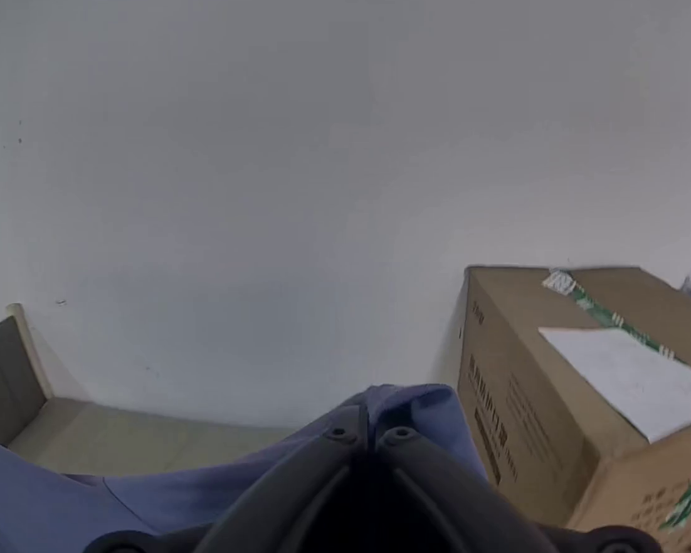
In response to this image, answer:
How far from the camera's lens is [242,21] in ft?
2.214

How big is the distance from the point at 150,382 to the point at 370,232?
0.851 meters

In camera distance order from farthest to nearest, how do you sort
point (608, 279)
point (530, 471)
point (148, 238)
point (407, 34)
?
point (148, 238) > point (608, 279) > point (407, 34) > point (530, 471)

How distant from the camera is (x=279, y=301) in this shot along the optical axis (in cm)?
89.9

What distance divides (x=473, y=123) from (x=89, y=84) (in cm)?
102.4

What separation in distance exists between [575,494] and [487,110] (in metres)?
0.757

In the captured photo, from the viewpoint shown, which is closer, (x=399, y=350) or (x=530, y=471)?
(x=530, y=471)

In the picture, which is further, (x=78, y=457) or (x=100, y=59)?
(x=78, y=457)

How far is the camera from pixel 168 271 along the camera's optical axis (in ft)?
2.933

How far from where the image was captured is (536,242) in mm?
809

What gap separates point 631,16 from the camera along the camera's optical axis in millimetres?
567

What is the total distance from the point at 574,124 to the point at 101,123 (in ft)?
4.036

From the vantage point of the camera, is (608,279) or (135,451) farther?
(135,451)

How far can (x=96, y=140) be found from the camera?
784 mm

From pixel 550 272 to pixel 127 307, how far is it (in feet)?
3.884

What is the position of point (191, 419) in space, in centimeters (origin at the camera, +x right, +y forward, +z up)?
(-50.3, 103.9, -46.3)

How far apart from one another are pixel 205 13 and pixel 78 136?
1.625 feet

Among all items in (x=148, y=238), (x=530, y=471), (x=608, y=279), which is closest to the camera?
(x=530, y=471)

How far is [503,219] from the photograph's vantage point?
0.796 metres

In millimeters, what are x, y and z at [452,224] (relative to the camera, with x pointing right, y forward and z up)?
(251, 808, 123)

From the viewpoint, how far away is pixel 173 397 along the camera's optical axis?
103.7 cm

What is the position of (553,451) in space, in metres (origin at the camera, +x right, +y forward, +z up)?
(0.269, 0.380, -0.234)

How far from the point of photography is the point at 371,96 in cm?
72.3
